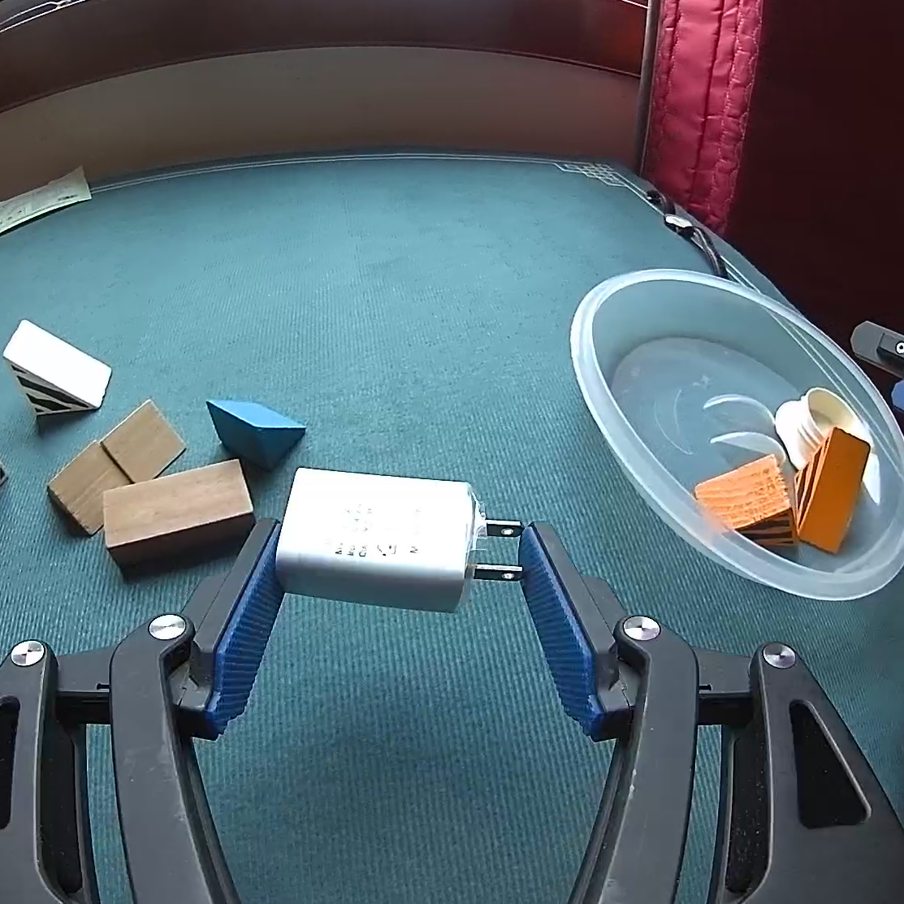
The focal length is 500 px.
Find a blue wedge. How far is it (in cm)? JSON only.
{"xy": [255, 430], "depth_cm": 18.5}
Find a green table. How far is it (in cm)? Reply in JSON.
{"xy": [400, 302], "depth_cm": 29.3}
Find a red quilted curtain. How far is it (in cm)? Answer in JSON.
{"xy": [710, 36], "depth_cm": 34.0}
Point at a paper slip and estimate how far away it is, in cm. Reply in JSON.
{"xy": [31, 205], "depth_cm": 40.1}
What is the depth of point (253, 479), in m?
0.198
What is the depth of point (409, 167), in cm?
46.7
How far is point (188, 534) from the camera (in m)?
0.165
